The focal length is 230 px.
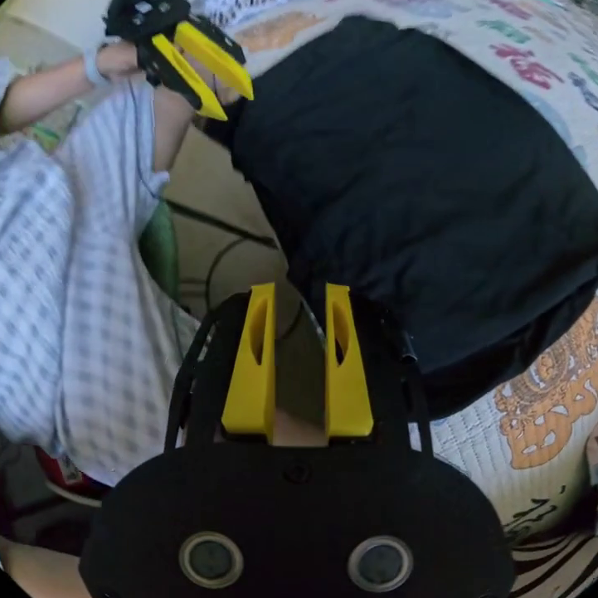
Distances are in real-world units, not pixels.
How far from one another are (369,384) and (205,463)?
5.4 cm

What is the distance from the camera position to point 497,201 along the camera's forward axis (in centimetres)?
16.1

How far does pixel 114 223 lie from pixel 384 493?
310 millimetres

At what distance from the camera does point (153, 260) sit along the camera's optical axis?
295 mm

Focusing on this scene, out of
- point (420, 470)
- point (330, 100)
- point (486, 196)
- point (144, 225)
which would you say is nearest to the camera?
point (420, 470)

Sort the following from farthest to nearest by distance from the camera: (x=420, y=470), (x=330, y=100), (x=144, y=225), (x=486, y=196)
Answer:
(x=144, y=225) > (x=330, y=100) > (x=486, y=196) > (x=420, y=470)

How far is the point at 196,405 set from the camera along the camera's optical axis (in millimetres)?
65

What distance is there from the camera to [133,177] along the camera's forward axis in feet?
0.795

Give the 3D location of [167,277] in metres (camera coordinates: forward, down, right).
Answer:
(0.298, -0.030, -0.187)

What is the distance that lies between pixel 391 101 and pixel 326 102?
7.9 cm

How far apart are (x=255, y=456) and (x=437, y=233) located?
208mm

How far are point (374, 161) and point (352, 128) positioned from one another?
5.1 cm

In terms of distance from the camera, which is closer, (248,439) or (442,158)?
(248,439)

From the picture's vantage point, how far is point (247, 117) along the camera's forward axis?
276mm

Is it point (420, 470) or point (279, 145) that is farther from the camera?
point (279, 145)

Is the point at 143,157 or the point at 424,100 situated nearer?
the point at 424,100

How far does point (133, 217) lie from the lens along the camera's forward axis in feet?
0.793

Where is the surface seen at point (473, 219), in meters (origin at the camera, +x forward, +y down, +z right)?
(0.168, -0.071, 0.158)

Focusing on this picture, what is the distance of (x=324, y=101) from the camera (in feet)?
0.728

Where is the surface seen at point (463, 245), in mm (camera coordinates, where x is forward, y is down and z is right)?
(170, -46, 143)

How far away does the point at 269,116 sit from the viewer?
256 millimetres

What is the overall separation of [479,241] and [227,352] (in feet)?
0.708

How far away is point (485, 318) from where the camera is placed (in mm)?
163
